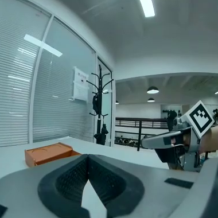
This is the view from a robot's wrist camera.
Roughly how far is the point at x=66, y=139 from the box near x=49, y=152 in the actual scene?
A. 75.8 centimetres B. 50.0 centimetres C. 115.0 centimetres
B.
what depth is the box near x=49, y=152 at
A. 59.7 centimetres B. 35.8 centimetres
B.
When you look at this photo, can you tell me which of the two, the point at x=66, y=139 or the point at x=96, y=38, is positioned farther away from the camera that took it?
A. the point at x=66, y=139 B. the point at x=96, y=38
B.
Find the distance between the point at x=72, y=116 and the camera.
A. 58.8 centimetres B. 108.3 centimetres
B.
